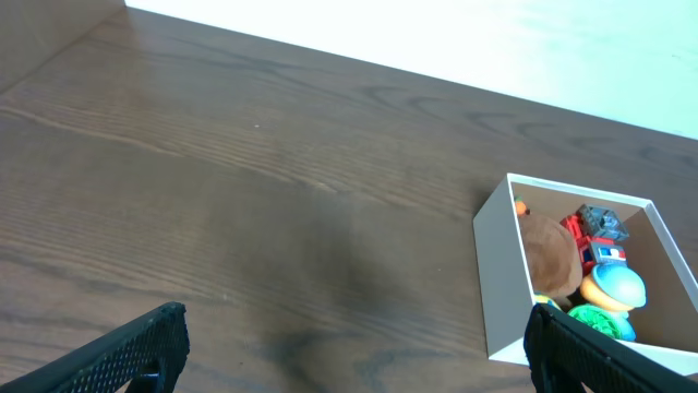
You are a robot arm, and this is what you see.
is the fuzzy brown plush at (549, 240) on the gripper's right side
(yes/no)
yes
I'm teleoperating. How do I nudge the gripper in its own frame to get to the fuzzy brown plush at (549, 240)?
right 21.5 cm, down 13.9 cm, forward 25.2 cm
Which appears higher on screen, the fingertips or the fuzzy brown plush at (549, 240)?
the fuzzy brown plush at (549, 240)
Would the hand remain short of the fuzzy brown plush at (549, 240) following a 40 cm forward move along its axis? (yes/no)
no
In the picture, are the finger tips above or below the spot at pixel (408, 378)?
above
